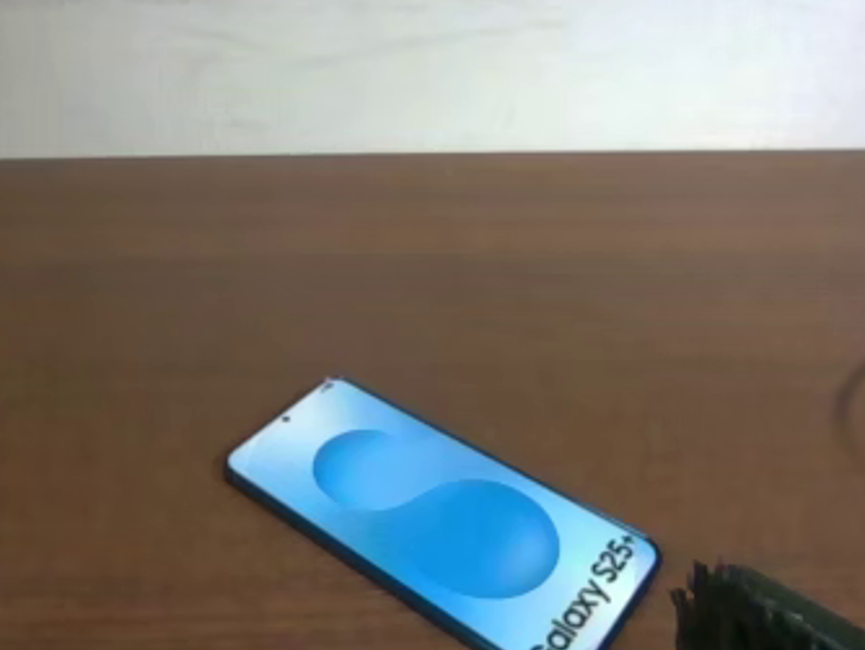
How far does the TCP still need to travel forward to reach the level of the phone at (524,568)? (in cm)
15.6 centimeters.
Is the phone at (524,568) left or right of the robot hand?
Right.
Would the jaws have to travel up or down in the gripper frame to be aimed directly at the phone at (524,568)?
Down.
